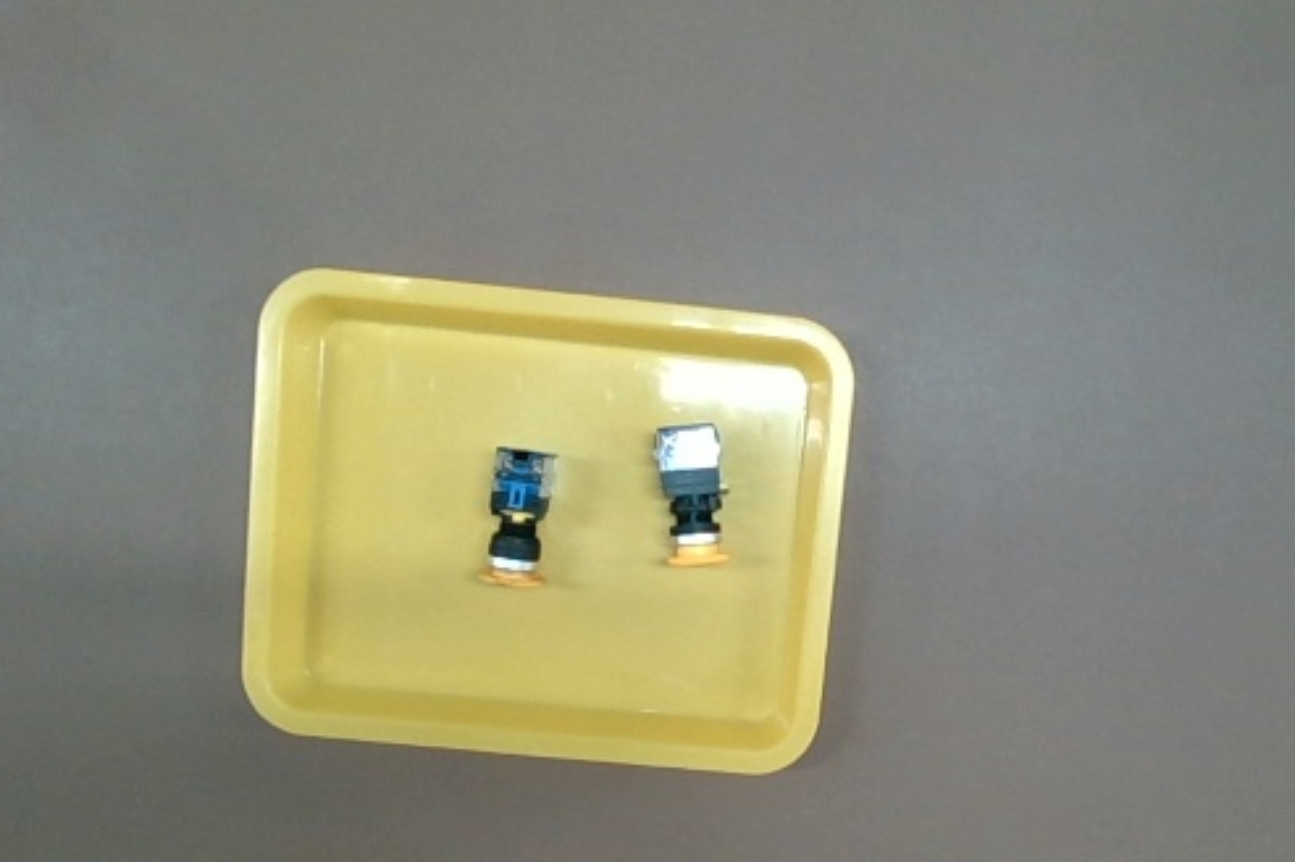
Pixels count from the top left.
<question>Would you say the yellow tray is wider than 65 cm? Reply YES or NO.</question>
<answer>NO</answer>
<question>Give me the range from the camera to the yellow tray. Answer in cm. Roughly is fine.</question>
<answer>around 59 cm</answer>
